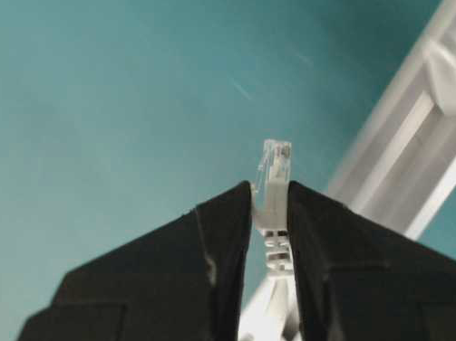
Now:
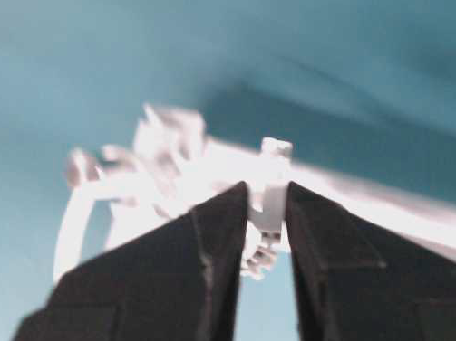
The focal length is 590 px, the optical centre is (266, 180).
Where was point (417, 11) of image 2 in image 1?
out of view
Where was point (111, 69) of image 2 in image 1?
out of view
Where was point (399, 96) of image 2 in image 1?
out of view
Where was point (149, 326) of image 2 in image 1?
on the gripper
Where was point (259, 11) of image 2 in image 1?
out of view
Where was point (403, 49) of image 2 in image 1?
out of view
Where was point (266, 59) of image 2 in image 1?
out of view
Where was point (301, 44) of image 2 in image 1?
out of view
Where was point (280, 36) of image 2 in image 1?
out of view
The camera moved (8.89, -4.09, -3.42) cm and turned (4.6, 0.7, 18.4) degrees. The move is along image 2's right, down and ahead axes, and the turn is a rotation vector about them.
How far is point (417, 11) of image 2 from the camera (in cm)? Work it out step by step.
In image 1: out of view, so can't triangulate
Estimated depth ≈ 21.5 cm
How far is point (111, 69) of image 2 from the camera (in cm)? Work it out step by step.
In image 1: out of view, so can't triangulate
Estimated depth ≈ 25.1 cm
